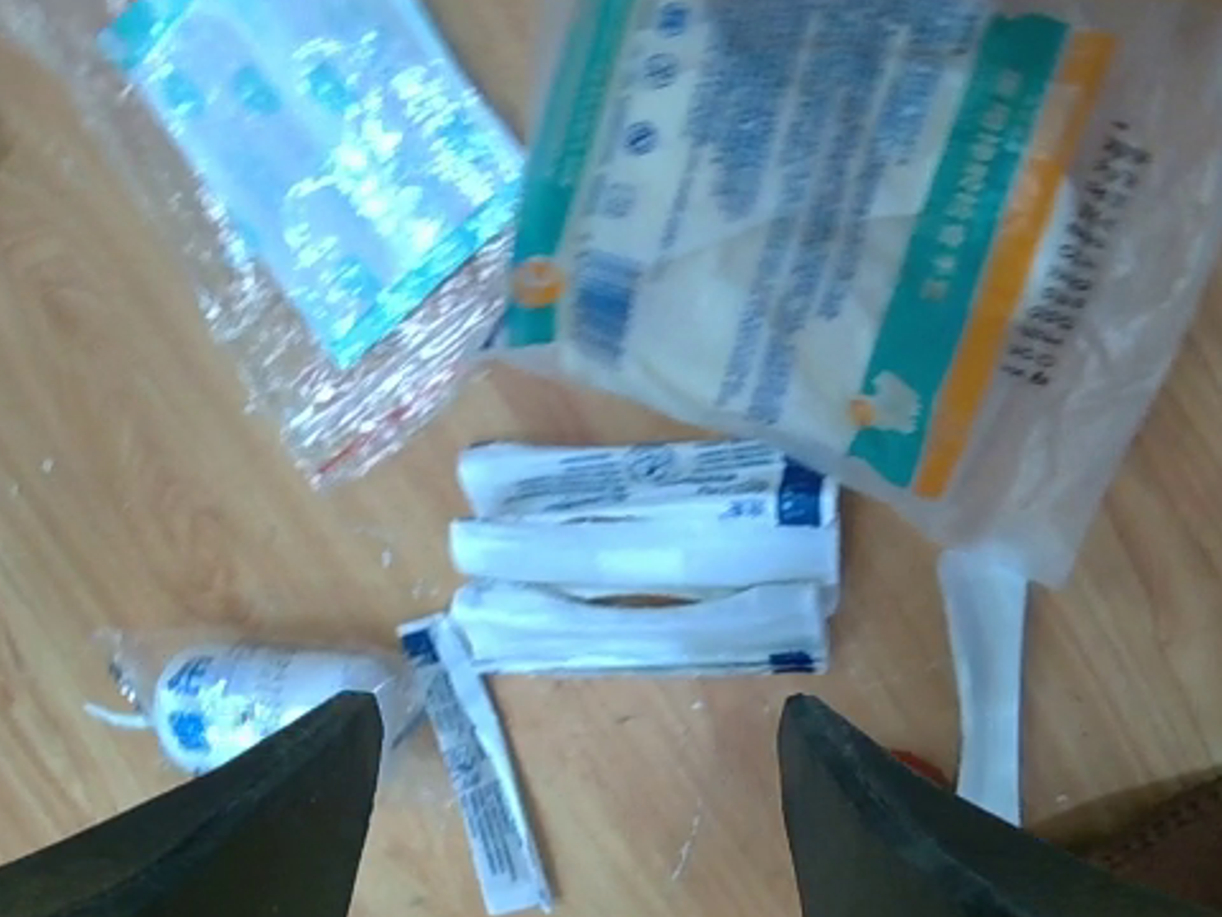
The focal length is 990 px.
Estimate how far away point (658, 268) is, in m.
0.171
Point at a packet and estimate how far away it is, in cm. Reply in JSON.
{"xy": [889, 230], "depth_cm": 17.1}
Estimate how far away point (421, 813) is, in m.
0.262
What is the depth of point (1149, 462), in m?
0.189
